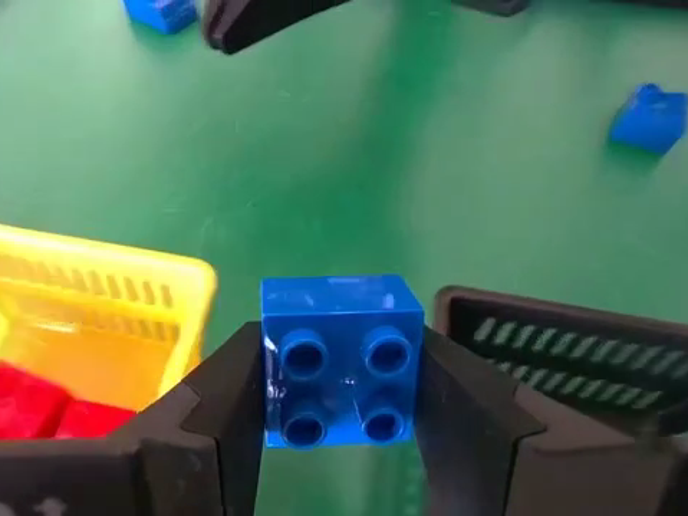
Would the blue block at pixel <341, 360> go between two walls 5 centimetres apart? Yes or no?
yes
Hey, which is nearer the camera, the blue block at pixel <341, 360> or the yellow basket at pixel <19, 325>?
The blue block is nearer the lens.
